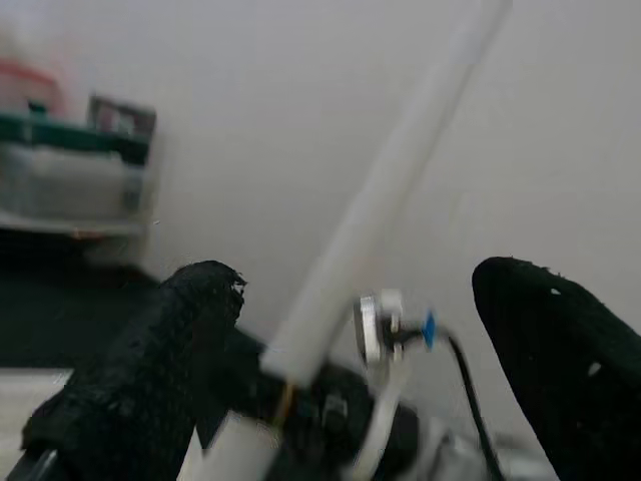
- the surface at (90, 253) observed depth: 91.6 cm
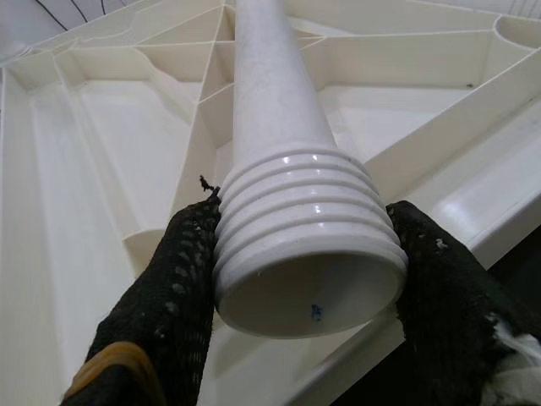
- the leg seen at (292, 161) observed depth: 7.9 cm
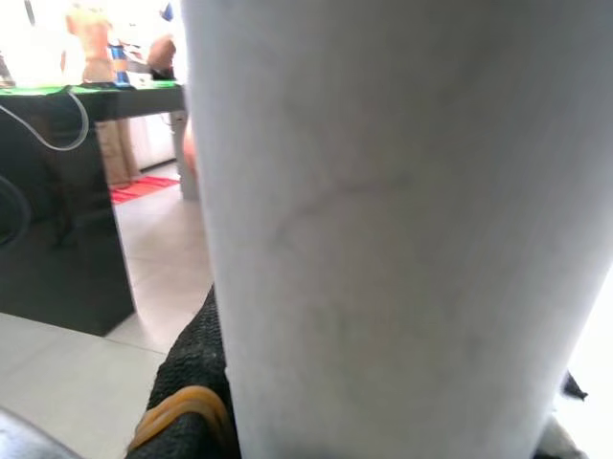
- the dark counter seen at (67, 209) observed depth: 96.9 cm
